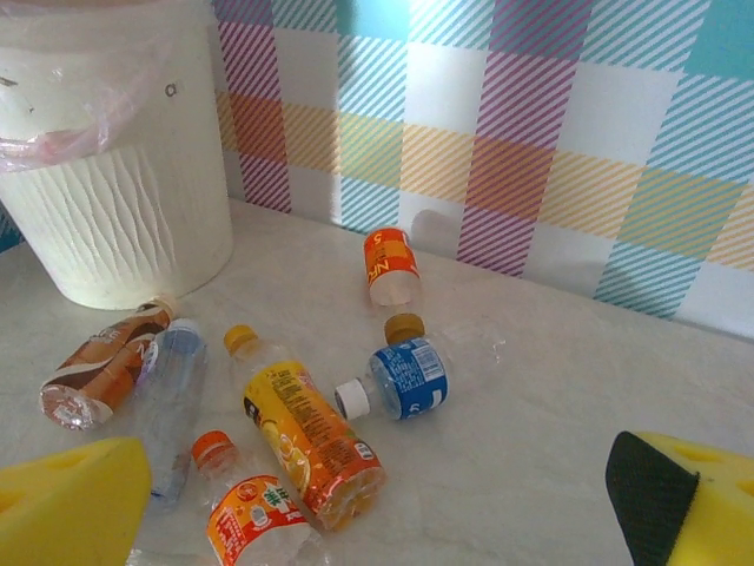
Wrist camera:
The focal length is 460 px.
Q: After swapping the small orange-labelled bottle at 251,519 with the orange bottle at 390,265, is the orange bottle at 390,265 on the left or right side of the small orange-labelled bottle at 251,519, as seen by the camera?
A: left
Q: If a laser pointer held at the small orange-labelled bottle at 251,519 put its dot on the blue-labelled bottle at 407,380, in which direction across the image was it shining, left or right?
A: right
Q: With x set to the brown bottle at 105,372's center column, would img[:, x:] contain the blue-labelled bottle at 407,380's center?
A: yes
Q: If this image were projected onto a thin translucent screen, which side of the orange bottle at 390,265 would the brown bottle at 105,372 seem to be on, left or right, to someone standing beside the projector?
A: left
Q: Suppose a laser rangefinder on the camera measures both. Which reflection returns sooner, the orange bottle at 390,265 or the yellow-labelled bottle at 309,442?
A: the yellow-labelled bottle
